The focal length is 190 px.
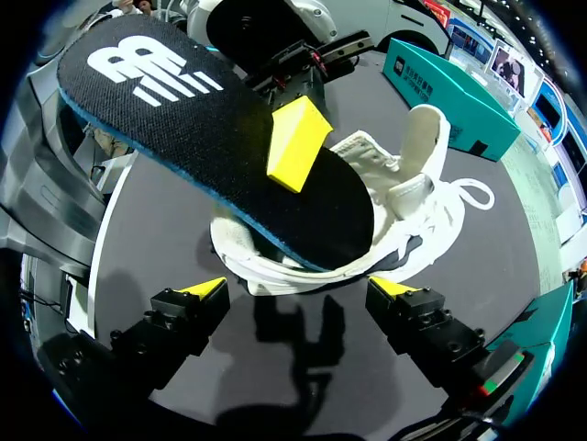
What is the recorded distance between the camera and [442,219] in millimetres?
165

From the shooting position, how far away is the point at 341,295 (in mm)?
190

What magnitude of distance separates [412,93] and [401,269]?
16.86 inches

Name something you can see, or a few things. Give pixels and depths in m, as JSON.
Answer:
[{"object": "shoe", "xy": [412, 201], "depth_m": 0.098}, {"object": "insole", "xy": [211, 130], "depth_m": 0.061}]

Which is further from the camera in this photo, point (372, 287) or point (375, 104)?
point (375, 104)

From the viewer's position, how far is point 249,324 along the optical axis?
0.570 ft

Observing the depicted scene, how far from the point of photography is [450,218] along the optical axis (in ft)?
0.55

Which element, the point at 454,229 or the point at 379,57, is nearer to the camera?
the point at 454,229

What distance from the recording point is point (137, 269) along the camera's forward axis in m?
0.19

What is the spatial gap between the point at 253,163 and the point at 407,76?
20.51 inches

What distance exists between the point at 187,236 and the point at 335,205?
0.647ft

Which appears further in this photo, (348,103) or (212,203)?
(348,103)

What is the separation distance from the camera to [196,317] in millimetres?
68

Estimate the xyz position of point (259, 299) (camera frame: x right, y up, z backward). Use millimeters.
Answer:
(-40, -93, -187)

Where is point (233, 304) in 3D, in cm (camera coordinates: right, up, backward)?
(-6.8, -9.9, -18.3)

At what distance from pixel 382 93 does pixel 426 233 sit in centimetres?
41.4

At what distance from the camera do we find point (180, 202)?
0.794ft

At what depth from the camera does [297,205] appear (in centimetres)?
9.1
